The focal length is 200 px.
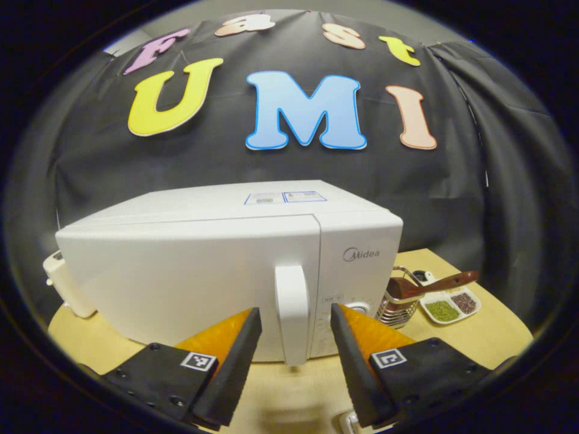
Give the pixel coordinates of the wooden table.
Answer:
[487,337]

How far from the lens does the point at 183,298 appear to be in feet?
0.496

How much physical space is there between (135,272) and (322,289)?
7.22 inches

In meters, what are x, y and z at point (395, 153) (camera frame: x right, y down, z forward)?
(0.340, -0.235, 0.522)

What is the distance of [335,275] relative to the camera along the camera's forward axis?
5.91 inches

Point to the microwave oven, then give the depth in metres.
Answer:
[197, 271], 0.141 metres

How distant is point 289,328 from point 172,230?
0.415 feet

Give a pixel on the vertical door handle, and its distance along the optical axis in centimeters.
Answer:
(292, 313), 12.2 centimeters

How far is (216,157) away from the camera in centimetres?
49.3

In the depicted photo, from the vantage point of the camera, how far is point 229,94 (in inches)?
17.35

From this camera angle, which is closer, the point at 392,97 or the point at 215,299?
the point at 215,299

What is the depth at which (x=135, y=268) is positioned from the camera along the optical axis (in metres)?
0.137

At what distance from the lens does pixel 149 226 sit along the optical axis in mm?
136

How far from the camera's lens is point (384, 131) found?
505 mm

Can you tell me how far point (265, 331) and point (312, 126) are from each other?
0.547 metres

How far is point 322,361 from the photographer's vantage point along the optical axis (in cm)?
22.1

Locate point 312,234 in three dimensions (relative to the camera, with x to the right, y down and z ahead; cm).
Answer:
(1.7, 1.4, 13.6)

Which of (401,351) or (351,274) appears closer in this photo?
(401,351)

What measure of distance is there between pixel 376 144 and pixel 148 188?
0.722m

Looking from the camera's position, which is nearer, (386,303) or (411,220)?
(386,303)
